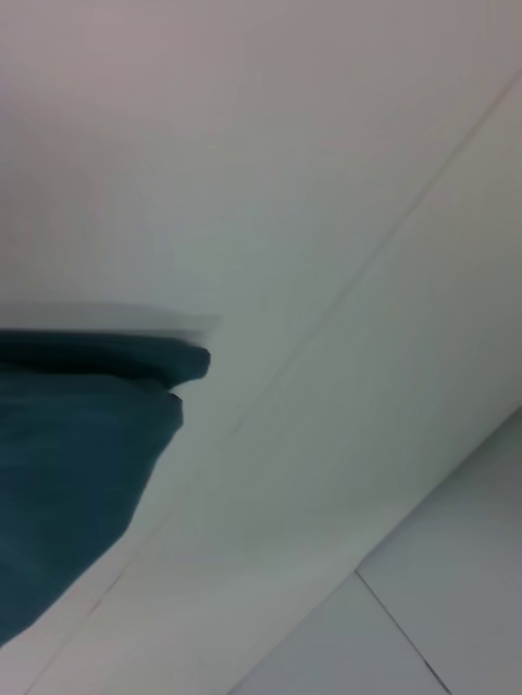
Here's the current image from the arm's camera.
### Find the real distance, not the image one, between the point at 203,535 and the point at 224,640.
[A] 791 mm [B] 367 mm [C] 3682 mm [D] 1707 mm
B

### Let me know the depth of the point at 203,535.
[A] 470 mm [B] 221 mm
A

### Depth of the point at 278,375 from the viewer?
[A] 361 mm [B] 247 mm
A

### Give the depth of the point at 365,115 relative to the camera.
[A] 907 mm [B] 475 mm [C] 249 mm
C

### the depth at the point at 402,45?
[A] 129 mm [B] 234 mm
B

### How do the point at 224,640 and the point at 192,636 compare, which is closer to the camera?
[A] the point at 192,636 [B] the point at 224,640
A

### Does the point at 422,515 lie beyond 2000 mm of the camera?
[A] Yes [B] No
B

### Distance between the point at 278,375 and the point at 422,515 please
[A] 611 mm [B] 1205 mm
A

